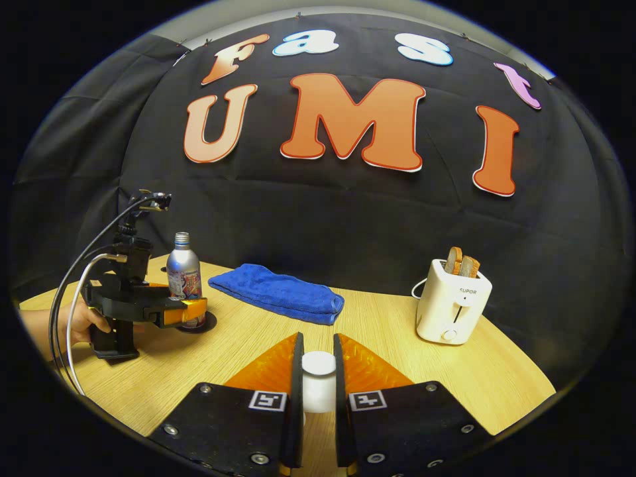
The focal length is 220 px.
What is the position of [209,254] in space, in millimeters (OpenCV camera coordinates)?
(-398, 65, 700)

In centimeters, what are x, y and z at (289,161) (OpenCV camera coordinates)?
(-7.9, -24.4, 55.2)

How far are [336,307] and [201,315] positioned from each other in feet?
0.995

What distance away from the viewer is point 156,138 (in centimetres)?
63.1

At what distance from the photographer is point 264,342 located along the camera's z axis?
1.123 feet

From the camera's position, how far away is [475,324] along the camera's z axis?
1.026ft

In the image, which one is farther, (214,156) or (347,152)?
(214,156)

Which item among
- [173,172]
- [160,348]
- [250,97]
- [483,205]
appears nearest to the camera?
[160,348]

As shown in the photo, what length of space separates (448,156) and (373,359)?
1.832ft

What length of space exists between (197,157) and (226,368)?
0.717 meters

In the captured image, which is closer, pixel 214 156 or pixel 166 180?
pixel 214 156

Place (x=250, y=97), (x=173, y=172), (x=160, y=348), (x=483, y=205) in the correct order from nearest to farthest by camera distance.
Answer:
(x=160, y=348) < (x=483, y=205) < (x=250, y=97) < (x=173, y=172)

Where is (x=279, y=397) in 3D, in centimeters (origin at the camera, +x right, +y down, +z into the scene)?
(-1.6, 7.6, 6.4)

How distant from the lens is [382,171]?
0.503 meters

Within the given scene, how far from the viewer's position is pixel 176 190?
0.663 meters

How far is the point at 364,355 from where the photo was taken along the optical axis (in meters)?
0.110

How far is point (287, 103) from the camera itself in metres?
0.499

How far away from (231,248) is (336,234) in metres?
0.355

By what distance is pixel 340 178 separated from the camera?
21.15 inches

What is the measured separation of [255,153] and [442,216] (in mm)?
567

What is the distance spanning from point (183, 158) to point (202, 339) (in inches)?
27.33

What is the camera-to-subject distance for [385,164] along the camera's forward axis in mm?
494

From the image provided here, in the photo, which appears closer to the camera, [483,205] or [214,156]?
[483,205]
